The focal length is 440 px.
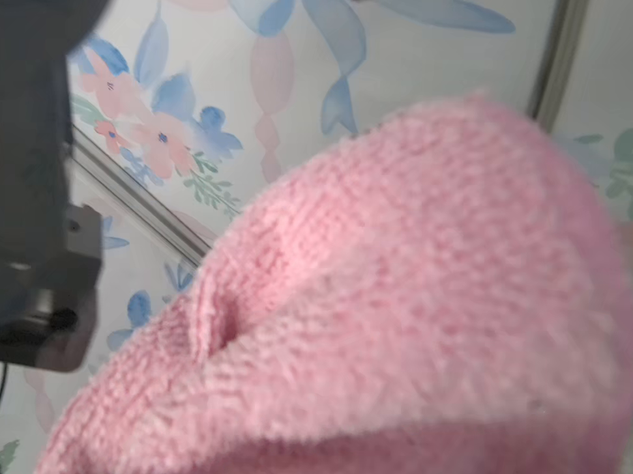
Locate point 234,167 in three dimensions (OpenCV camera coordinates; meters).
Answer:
(-0.098, -0.077, 0.511)

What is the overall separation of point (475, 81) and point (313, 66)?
4.65 inches

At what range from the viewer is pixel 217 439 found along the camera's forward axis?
2.66 inches

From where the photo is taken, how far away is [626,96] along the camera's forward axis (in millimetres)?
335

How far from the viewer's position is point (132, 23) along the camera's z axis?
402 millimetres

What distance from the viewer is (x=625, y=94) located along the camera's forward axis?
0.334 meters

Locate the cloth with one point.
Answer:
(365, 358)

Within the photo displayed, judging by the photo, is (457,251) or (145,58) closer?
(457,251)

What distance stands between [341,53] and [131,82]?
0.246m

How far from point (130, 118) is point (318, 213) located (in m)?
0.515

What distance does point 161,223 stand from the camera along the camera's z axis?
64.0 cm

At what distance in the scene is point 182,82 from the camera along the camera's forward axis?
43.9 cm

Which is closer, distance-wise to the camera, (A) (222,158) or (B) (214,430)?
(B) (214,430)

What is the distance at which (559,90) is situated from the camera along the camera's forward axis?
13.50 inches

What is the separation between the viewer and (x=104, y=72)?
0.465 metres

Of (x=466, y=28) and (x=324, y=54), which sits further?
(x=324, y=54)

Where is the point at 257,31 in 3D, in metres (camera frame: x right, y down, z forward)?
(-0.051, -0.162, 0.371)

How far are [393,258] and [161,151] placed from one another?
528 mm
